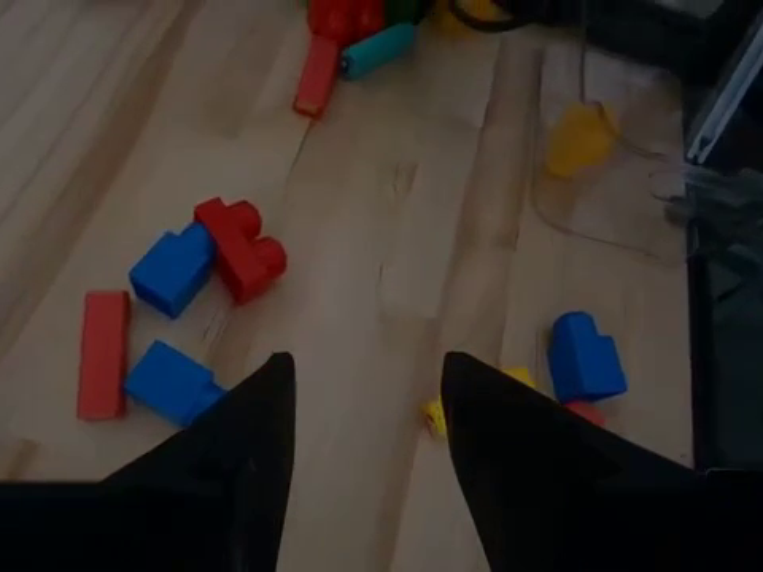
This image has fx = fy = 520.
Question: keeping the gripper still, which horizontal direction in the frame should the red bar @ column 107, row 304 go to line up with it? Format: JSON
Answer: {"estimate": "right"}

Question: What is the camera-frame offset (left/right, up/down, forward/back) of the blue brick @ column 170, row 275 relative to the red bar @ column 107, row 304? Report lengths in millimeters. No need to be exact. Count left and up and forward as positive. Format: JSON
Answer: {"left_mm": -40, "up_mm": 17, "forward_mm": -4}

